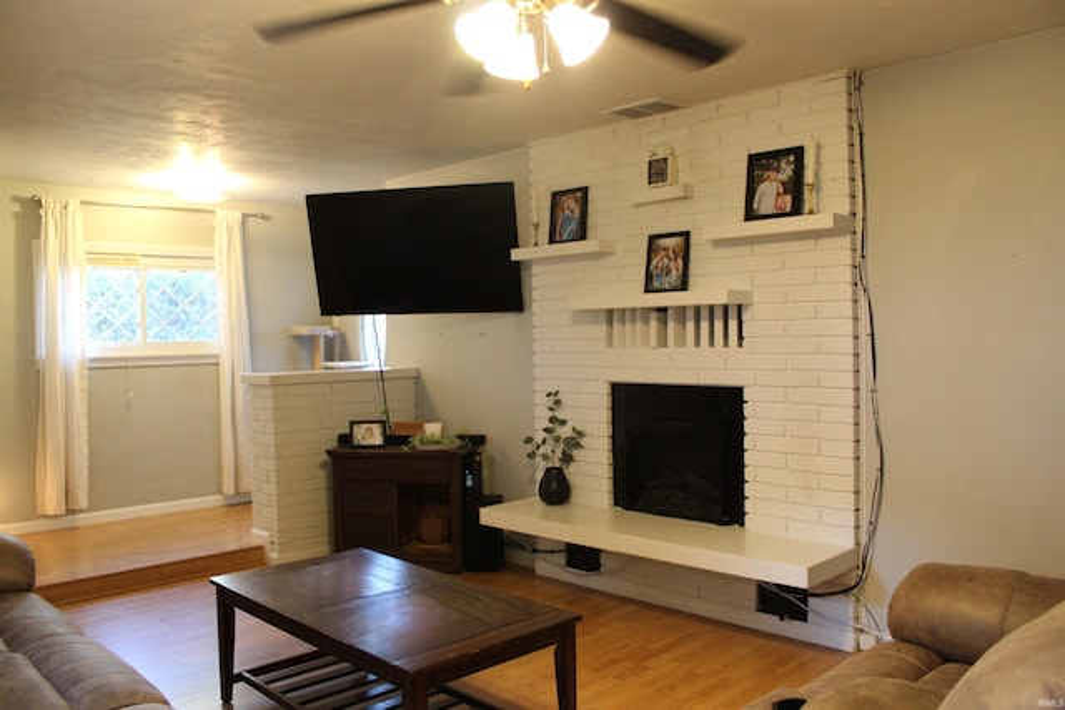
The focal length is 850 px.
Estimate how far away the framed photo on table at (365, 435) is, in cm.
509.4
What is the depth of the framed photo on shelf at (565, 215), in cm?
446.5
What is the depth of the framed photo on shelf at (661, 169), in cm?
399.2
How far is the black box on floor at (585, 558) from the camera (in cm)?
451.6
